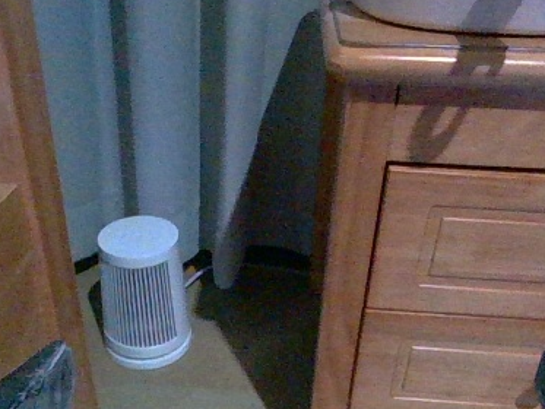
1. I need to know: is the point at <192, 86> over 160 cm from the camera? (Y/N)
N
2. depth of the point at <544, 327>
It's about 51.0 cm away.
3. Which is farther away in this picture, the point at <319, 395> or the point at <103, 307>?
The point at <103, 307> sits farther back.
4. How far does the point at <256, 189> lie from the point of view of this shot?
Roughly 92.5 cm.
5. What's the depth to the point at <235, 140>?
The depth is 82.1 cm.
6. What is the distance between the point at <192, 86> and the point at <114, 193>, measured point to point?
Just about 22.5 cm.
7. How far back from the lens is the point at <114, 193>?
That's 91.4 cm.
